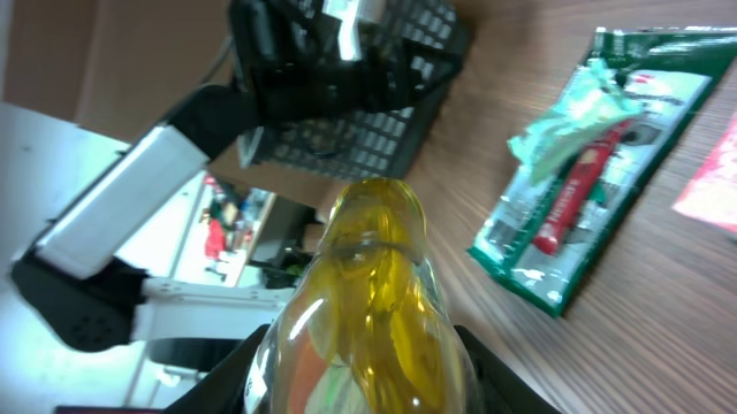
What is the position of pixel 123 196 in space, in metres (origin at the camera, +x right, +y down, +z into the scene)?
(-0.235, -0.010, 0.361)

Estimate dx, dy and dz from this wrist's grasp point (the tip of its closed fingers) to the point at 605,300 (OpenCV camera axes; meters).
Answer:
(0.217, 0.051, 0.240)

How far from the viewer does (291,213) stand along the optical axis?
2.452 metres

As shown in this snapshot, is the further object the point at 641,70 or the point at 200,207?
the point at 200,207

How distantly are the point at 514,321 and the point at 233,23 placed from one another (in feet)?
1.381

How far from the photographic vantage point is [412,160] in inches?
27.15

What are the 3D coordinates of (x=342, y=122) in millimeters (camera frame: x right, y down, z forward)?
(-37, -138, 617)

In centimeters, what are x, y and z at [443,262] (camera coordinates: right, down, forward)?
(11.4, 8.1, 53.7)

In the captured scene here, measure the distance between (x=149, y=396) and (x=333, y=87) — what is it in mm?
3531

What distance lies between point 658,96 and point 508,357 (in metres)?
0.293

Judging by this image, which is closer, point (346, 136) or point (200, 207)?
point (346, 136)

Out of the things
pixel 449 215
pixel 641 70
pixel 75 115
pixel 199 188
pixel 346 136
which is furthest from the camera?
pixel 199 188

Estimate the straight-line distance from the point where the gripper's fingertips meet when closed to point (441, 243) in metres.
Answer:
0.474

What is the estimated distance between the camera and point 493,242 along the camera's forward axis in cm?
44.8

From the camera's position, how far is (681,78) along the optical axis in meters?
0.323

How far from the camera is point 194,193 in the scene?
2578mm

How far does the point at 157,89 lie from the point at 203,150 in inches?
23.99

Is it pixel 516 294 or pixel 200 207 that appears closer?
pixel 516 294

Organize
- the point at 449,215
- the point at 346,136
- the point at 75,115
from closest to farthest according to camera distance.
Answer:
the point at 449,215
the point at 346,136
the point at 75,115

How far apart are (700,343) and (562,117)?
0.222 metres

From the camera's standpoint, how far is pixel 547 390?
0.356m

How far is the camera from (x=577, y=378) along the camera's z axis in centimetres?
33.6

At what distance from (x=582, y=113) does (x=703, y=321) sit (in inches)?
7.82

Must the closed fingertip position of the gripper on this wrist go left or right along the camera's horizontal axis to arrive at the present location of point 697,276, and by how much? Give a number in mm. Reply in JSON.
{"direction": "right", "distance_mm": 254}

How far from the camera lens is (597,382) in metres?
0.321

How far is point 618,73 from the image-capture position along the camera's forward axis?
373mm

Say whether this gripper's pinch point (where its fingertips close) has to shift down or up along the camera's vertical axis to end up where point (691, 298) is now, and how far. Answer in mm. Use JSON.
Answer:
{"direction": "down", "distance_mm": 36}
